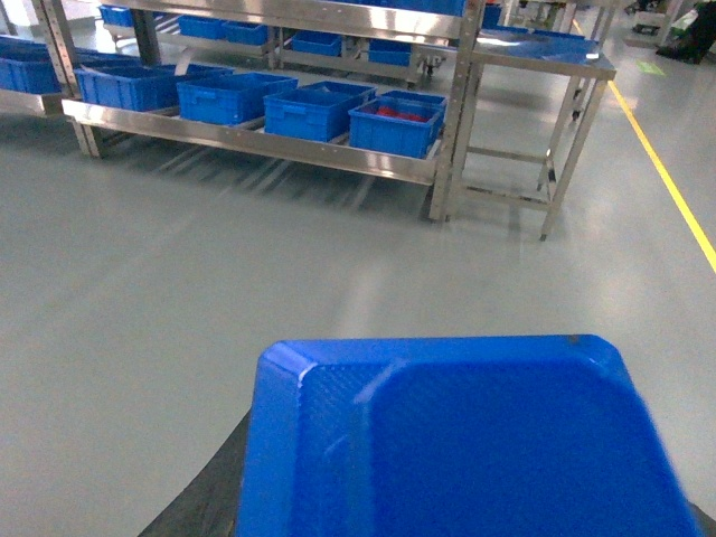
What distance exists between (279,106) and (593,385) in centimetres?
211.8

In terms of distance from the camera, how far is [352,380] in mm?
68

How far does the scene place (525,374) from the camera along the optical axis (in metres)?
0.06

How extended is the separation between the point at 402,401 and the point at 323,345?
0.02 meters

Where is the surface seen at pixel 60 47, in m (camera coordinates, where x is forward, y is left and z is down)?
(2.103, 1.436, -1.087)

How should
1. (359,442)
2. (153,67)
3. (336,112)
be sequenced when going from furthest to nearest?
(153,67) → (336,112) → (359,442)

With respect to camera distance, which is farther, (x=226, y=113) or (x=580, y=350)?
(x=226, y=113)

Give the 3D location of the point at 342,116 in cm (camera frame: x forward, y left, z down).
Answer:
(216.1, 11.9, -77.9)

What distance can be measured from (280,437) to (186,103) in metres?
2.39

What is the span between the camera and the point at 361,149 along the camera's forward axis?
1929 millimetres

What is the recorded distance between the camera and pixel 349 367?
0.07 metres

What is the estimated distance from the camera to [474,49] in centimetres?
177.2

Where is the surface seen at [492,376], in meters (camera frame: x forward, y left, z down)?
(0.064, -0.018, 0.014)

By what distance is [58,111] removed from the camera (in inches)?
87.93

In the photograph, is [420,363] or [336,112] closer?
[420,363]

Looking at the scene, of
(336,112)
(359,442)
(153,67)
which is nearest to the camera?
(359,442)

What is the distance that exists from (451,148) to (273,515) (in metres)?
2.02

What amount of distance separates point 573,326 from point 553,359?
1.77 m

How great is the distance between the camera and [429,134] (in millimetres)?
1907

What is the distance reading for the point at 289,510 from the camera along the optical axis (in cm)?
5.9

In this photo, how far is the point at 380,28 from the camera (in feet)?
5.32

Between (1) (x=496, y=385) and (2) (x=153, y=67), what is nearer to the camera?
(1) (x=496, y=385)
